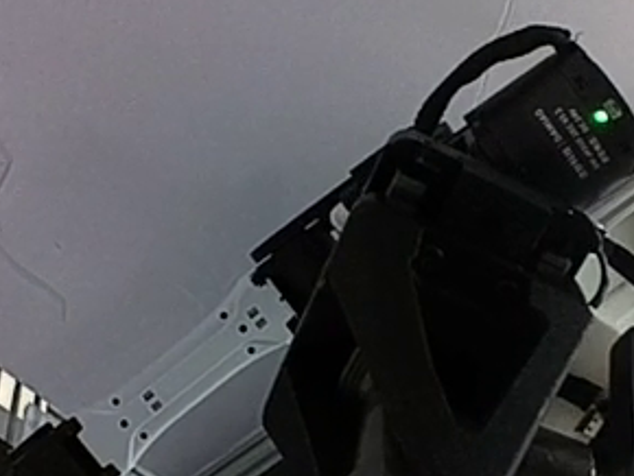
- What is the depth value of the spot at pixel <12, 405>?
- 74.1 centimetres
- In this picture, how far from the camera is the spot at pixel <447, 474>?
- 12.4 centimetres
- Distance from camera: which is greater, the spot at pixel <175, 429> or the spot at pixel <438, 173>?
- the spot at pixel <175, 429>
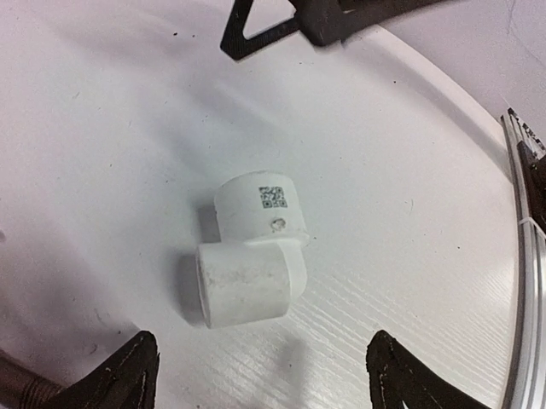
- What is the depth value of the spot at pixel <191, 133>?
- 16.9 centimetres
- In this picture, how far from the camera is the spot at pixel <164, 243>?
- 12.9 centimetres
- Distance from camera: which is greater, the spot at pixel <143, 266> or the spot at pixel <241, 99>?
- the spot at pixel <241, 99>
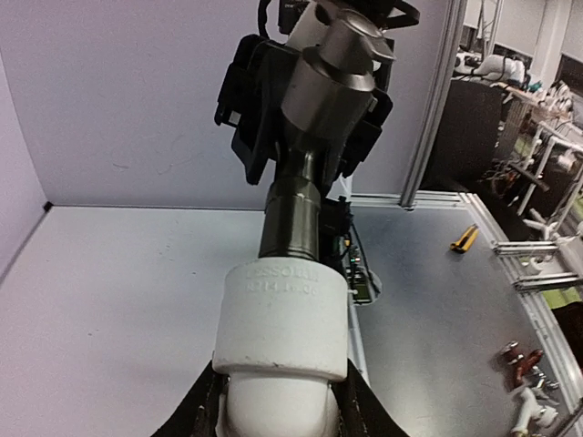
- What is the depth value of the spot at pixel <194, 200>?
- 78.4 centimetres
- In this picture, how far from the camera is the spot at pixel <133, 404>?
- 38.5 centimetres
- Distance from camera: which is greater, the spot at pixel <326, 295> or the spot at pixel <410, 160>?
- the spot at pixel <410, 160>
